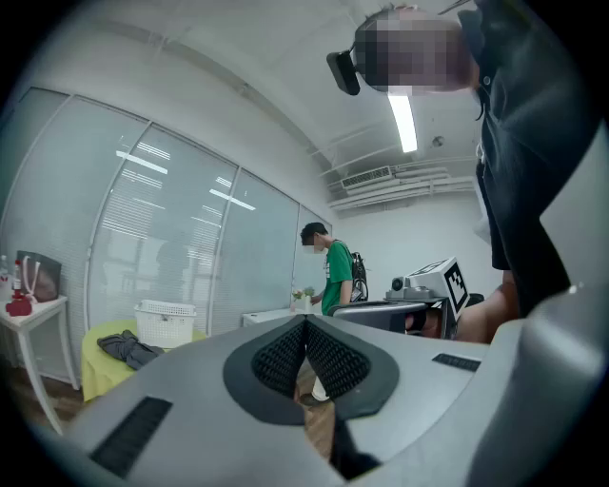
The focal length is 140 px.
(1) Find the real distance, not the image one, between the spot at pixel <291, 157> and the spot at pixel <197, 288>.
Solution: That's roughly 7.3ft.
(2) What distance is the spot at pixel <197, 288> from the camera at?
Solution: Close to 3.5ft.
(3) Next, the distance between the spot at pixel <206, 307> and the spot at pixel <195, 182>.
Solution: The distance is about 3.8ft.
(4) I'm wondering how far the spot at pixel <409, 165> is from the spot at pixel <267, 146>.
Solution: Close to 7.6ft.
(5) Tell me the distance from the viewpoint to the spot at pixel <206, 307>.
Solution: The spot at pixel <206, 307> sits about 3.6ft away.
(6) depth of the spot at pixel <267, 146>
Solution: I'd estimate 5.8ft.
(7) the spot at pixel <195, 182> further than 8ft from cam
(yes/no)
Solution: No.
